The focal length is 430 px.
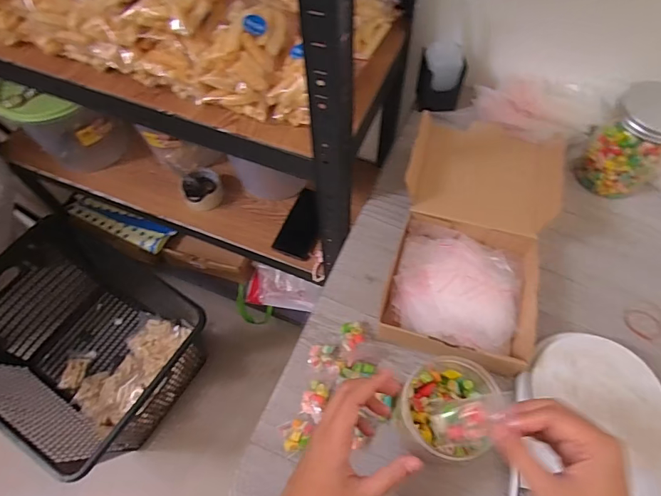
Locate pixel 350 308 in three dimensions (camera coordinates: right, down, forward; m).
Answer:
(0.025, 0.078, 0.556)

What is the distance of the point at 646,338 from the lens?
0.525 meters

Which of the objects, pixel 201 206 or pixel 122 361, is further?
pixel 122 361

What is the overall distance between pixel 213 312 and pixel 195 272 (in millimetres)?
136

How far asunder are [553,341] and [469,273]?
4.66 inches

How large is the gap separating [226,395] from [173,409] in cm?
16.0

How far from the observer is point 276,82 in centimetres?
55.8

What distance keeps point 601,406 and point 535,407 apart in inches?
7.39

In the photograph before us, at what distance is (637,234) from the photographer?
596 millimetres

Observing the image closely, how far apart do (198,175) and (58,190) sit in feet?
2.691

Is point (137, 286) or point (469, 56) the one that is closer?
point (469, 56)

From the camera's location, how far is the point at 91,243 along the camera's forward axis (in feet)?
4.611

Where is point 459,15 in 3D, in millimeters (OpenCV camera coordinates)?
(195, -353, 656)

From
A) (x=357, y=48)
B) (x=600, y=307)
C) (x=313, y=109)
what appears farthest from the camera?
(x=357, y=48)

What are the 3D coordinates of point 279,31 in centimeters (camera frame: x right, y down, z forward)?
(-6.4, -27.1, 54.3)

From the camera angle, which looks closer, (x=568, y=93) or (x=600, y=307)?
(x=600, y=307)

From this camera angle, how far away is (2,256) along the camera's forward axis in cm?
121.8

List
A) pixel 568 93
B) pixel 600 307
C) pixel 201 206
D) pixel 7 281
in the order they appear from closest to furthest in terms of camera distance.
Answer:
pixel 600 307, pixel 568 93, pixel 201 206, pixel 7 281

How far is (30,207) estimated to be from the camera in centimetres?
123.1

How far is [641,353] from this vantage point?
1.687 ft

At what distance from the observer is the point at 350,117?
0.505 metres

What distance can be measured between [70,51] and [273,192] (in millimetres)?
453

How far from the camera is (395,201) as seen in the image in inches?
25.25
